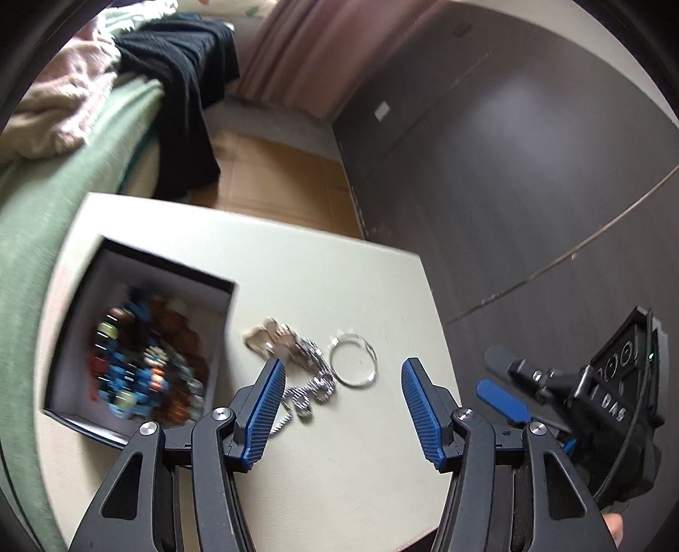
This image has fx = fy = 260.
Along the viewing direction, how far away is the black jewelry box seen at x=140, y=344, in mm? 122 mm.
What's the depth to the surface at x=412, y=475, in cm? 21 cm.
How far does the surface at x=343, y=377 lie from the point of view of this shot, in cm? 23 cm.
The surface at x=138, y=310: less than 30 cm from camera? Yes.
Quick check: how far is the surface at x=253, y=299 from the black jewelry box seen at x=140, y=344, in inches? 4 in.
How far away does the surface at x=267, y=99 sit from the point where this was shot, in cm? 109 cm.
